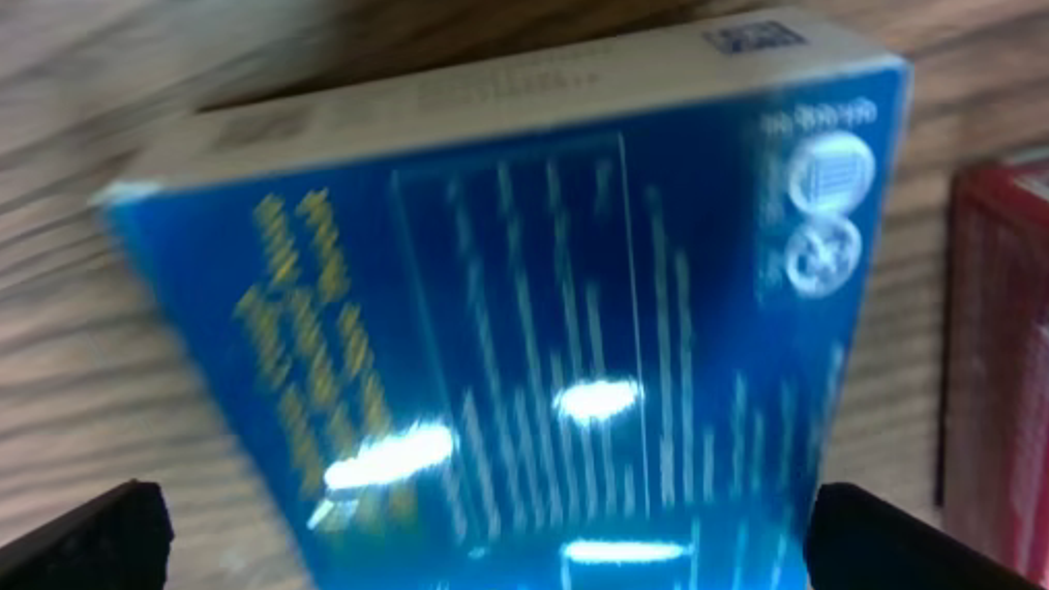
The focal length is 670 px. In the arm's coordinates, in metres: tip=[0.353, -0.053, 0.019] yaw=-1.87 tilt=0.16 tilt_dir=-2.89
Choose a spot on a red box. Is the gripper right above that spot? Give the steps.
Red box: at (1047, 274)
Going straight down, the gripper lands at: (476, 521)
Gap right in the image ≈ 0.077 m
Gap up in the image ≈ 0.033 m
Image right, in the arm's axes = (cos(yaw), sin(yaw)) = (cos(-1.87), sin(-1.87)) = (-0.295, -0.956)
Image up, in the arm's axes = (-sin(yaw), cos(yaw)) = (0.956, -0.295)
Move = gap right × image right + gap up × image up = 0.077 × (-0.295, -0.956) + 0.033 × (0.956, -0.295) = (0.009, -0.083) m
Goal = tip + move = (0.353, -0.053) + (0.009, -0.083) = (0.362, -0.136) m
Distance to move = √(0.009² + (-0.083)²) = 0.083 m
Lined up (within 0.02 m)? 0.083 ≥ 0.02, so no
